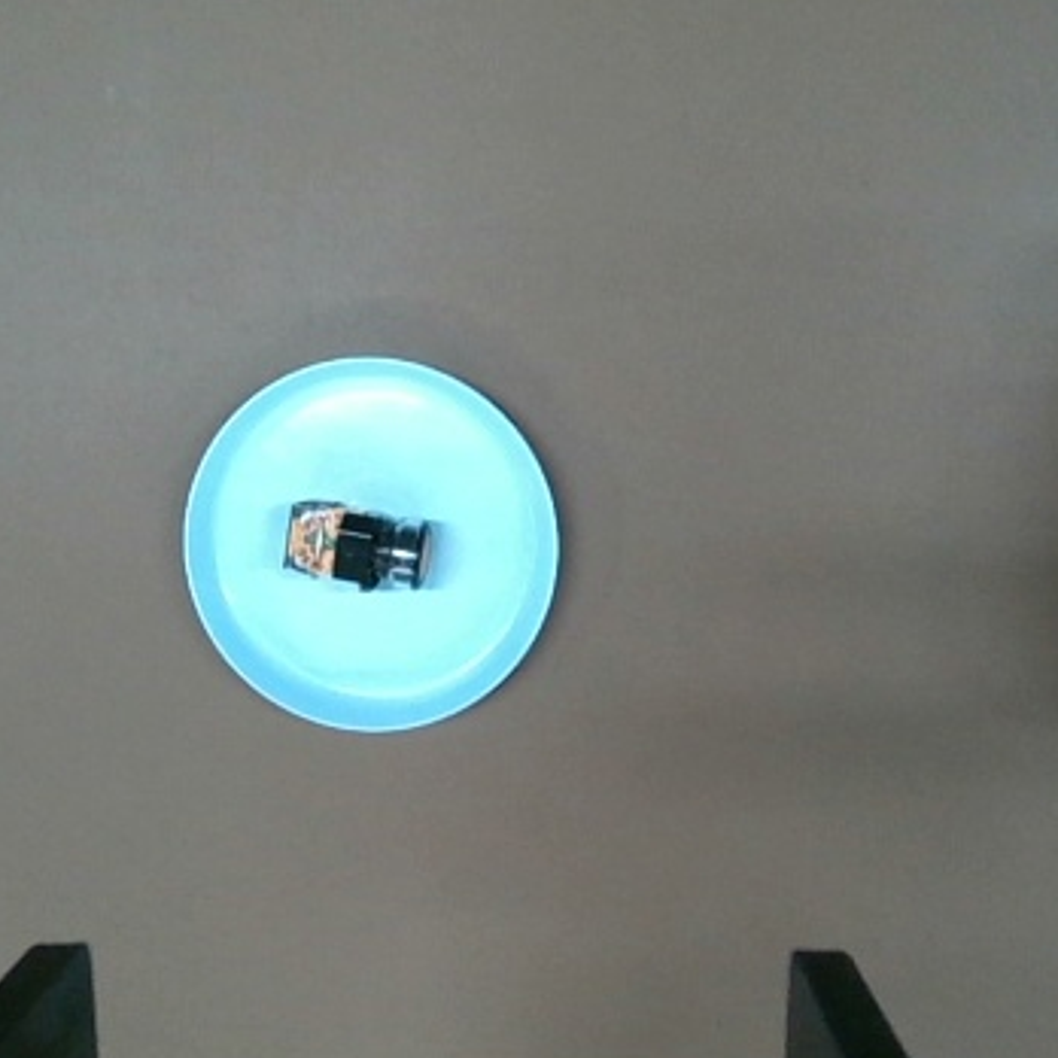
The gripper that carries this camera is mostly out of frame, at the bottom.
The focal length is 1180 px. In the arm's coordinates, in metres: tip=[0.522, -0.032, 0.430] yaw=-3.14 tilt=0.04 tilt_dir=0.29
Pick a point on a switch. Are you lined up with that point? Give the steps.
Switch: pixel (360, 548)
Going straight down, the gripper lands at: (530, 608)
Gap right in the picture ≈ -0.081 m
Gap up in the picture ≈ 0.032 m
Picture right, in the arm's axes = (cos(yaw), sin(yaw)) = (cos(-3.14), sin(-3.14)) = (-1.000, -0.002)
Picture up, in the arm's axes = (-sin(yaw), cos(yaw)) = (0.002, -1.000)
Move = gap right × picture right + gap up × picture up = -0.081 × (-1.000, -0.002) + 0.032 × (0.002, -1.000) = (0.081, -0.032) m
New position = tip + move = (0.522, -0.032) + (0.081, -0.032) = (0.603, -0.064) m
Distance to move = √(0.081² + (-0.032)²) = 0.087 m
Lined up (within 0.02 m)? 0.087 ≥ 0.02, so no
